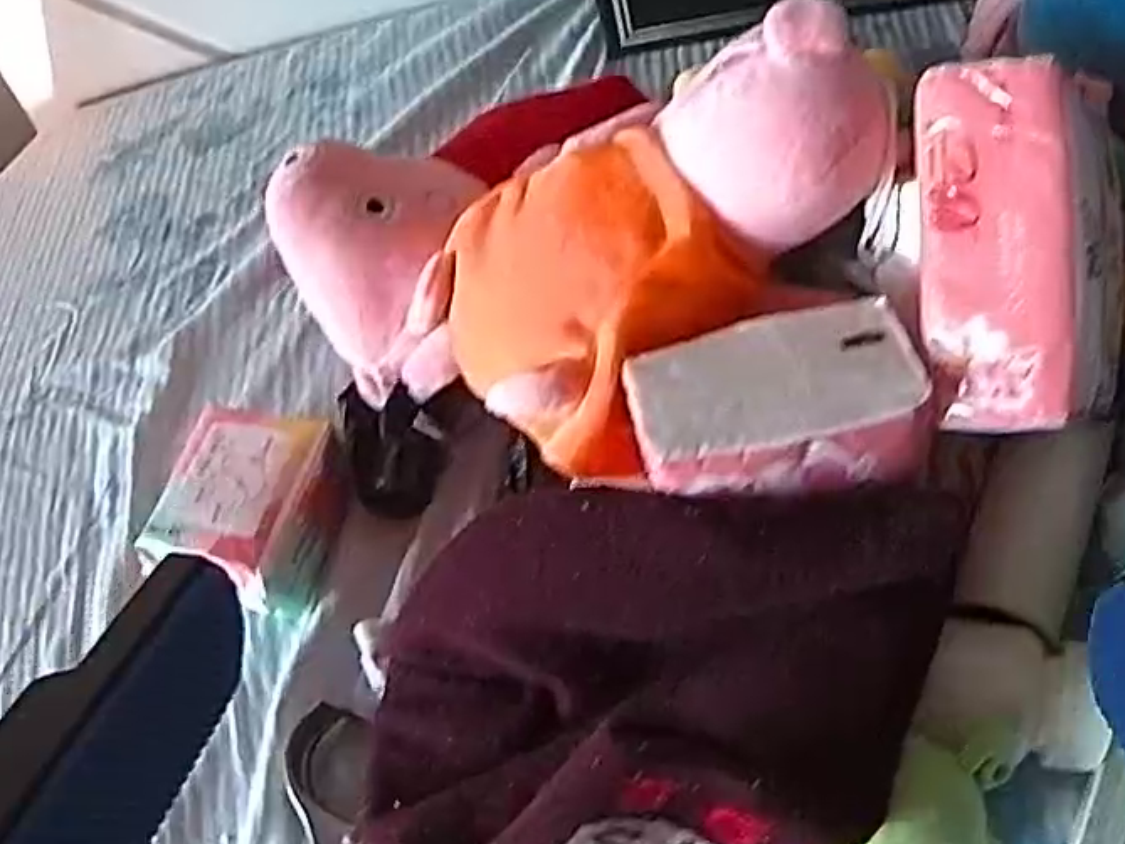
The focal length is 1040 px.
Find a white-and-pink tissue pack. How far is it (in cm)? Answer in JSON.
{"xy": [774, 397], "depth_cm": 31.8}
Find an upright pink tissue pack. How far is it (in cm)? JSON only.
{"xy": [1011, 242], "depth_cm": 31.1}
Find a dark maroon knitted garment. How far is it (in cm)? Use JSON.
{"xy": [656, 680], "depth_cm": 30.3}
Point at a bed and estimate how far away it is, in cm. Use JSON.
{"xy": [17, 480], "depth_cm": 48.6}
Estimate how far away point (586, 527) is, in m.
0.312
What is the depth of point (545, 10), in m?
0.699
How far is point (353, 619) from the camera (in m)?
0.406
